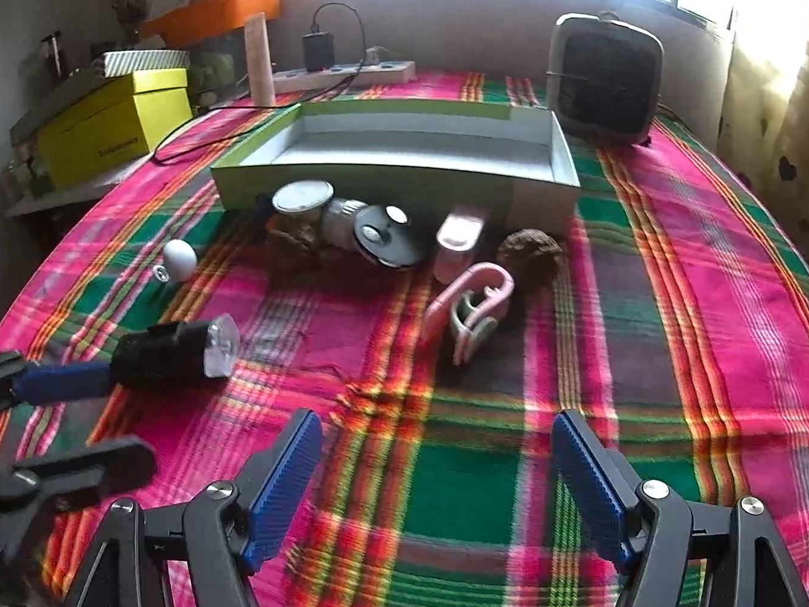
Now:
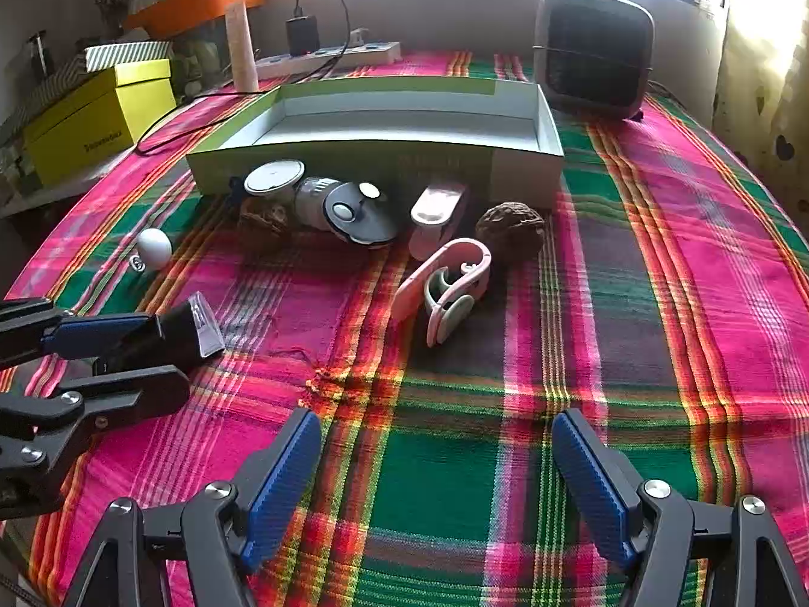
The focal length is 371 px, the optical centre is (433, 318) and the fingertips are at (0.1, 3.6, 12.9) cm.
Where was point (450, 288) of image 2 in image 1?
[475, 311]
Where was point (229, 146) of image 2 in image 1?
[255, 162]
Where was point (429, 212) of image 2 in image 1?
[454, 238]
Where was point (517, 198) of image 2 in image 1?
[535, 225]
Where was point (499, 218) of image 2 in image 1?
[521, 246]
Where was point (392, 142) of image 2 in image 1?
[416, 168]
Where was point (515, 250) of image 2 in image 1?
[534, 276]
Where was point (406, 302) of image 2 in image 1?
[433, 323]
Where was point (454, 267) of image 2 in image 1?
[478, 290]
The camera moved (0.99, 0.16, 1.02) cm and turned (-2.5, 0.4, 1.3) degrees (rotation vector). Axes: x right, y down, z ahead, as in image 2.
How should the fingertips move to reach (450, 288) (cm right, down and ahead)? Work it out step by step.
Same point in image 1: (475, 311)
Lens distortion: small
With the camera's turn undone = (475, 311) rotated by (2.5, -0.4, -1.3) degrees = (472, 294)
Disparity in x = 472 − 450 = 22 px
Pixels from centre = 472 − 433 = 39 px
Depth = (focal length × move right − pixels from centre × move ahead) ÷ disparity = (371 × 0.99 − 39 × 1.02) ÷ 22 = (367.29 − 39.78) ÷ 22 = 327.51 ÷ 22 = 14.9 cm
Right of the camera = (x − centre x) × depth ÷ focal length = (450 − 433) × 14.9 ÷ 371 = 0.7 cm
Down from the camera = (y − centre y) × depth ÷ focal length = (288 − 318) × 14.9 ÷ 371 = -1.2 cm
From the fingertips = (right, down, depth) − fingertips = (0.7, -1.2, 14.9) − (0.1, 3.6, 12.9) = (0.6, -4.8, 2.0) cm
Would closing now pinch that exact spot? no
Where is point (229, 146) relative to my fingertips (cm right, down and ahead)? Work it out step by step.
Same point in image 1: (255, 162)
Lens distortion: too large to triangulate
Depth ≈ 23.9 cm
Right of the camera ≈ -16.1 cm
Down from the camera ≈ -13.7 cm
From the fingertips = (right, down, depth) − fingertips = (-16.1, -13.7, 23.9) − (0.1, 3.6, 12.9) = (-16.2, -17.3, 11.0) cm
Would closing now pinch that exact spot? no
